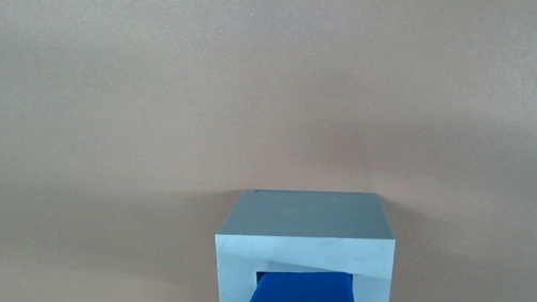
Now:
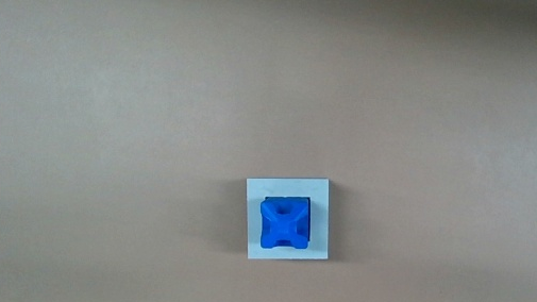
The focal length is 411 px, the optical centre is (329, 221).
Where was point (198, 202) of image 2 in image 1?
[136, 230]
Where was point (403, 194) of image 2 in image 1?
[518, 225]
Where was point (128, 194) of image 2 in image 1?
[3, 211]
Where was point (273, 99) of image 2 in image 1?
[278, 29]
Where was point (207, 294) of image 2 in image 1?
out of view
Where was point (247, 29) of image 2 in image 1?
out of view
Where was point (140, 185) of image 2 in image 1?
[24, 196]
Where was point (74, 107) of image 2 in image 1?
out of view
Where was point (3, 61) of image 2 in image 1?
out of view
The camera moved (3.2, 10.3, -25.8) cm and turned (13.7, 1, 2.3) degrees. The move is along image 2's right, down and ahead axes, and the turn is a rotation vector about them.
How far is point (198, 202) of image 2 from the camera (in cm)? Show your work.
Same point in image 1: (136, 230)
Lens distortion: small
Corrected for the turn = (136, 230) rotated by (-13.7, -1, -2.3) degrees = (122, 340)
Disparity in y = 340 - 202 = 138 px
Pixels from centre = 340 - 221 = 119 px
Depth = (focal length · move down - pixels from centre · move ahead) / disparity = (411 · 10.3 - 119 · (-25.8)) / 138 = (4233.3 - (-3070.2)) / 138 = 7303.5 / 138 = 52.9 cm
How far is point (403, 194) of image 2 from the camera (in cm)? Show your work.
Same point in image 1: (518, 225)
Lens distortion: small
Corrected for the turn = (518, 225) rotated by (-13.7, -1, -2.3) degrees = (517, 317)
Disparity in y = 317 - 194 = 123 px
Pixels from centre = 317 - 221 = 96 px
Depth = (focal length · move down - pixels from centre · move ahead) / disparity = (411 · 10.3 - 96 · (-25.8)) / 123 = (4233.3 - (-2476.8)) / 123 = 6710.1 / 123 = 54.6 cm
